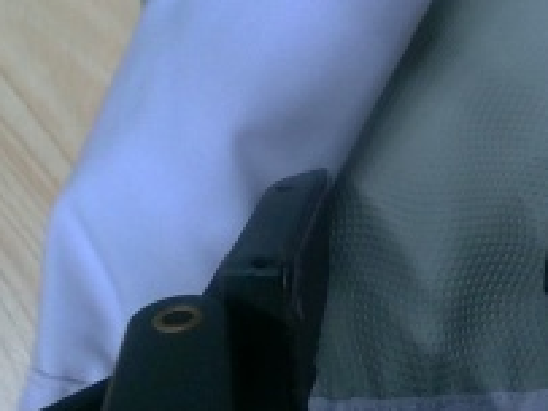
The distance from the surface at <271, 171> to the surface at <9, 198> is 8.1cm.
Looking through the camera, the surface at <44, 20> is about 16.2cm away.
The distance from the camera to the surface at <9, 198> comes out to 14.4cm.
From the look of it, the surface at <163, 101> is 9.3cm from the camera.
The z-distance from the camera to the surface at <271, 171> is 8.8cm.
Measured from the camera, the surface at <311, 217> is 8.2cm away.
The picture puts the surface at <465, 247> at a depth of 9.8cm.
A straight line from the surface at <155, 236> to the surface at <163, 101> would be 2.0cm long.
